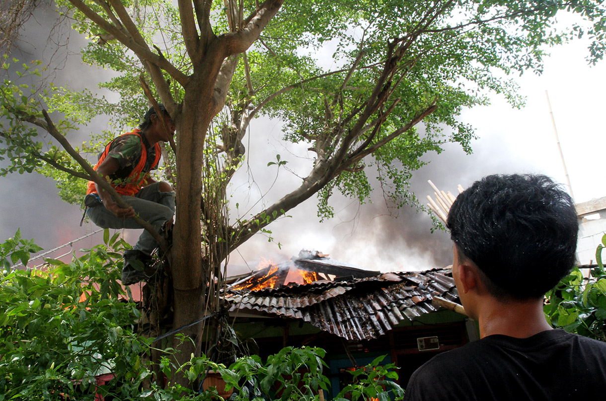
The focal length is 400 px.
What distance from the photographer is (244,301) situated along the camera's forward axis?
17.0 feet

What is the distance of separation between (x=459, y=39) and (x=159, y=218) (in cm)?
547

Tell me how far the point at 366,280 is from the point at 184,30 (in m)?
4.10

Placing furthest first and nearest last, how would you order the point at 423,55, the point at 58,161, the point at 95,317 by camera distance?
the point at 423,55 > the point at 58,161 > the point at 95,317

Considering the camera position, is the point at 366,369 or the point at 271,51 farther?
the point at 271,51

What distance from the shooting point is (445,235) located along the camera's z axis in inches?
735

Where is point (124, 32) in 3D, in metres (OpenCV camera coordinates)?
(-1.32, -1.24, 2.97)

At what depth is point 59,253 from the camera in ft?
41.2

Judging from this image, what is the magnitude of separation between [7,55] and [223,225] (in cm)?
211

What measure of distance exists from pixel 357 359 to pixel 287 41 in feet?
18.9

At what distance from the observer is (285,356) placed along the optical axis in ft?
6.89

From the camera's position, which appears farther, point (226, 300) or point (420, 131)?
point (420, 131)

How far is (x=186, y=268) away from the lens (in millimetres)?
3459

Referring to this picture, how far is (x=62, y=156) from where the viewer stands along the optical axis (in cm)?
303

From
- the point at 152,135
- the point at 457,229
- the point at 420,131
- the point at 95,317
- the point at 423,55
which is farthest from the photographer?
the point at 420,131

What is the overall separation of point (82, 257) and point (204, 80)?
1.56 meters

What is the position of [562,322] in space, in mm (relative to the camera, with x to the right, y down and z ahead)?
(1293, 608, 2012)

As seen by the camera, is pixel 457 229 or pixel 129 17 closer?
pixel 457 229

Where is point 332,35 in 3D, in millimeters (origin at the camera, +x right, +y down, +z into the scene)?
(510, -2891, 7090)

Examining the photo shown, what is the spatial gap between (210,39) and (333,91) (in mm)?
4400

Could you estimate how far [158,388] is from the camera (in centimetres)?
217

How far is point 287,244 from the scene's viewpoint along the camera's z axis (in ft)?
56.2

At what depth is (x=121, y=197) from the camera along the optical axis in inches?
137
